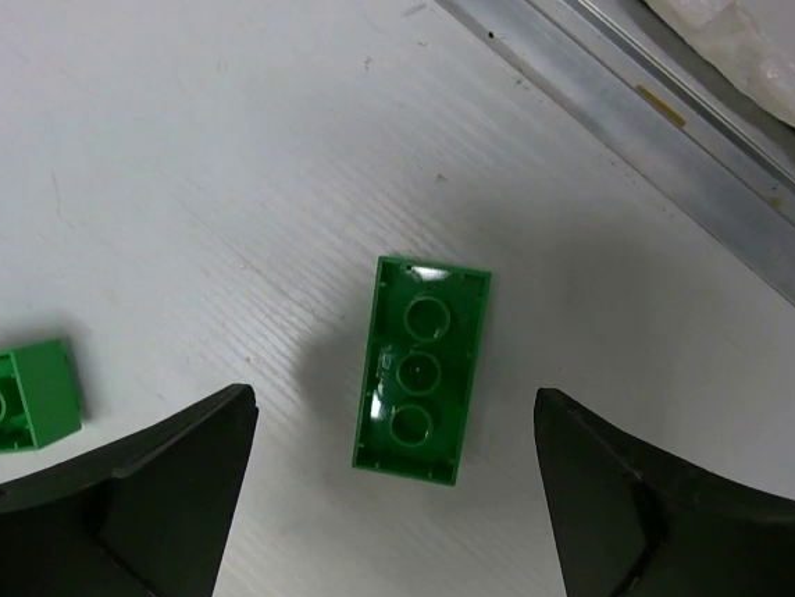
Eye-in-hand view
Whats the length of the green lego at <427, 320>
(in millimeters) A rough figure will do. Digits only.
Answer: 64
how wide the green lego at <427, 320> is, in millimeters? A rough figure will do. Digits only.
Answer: 33
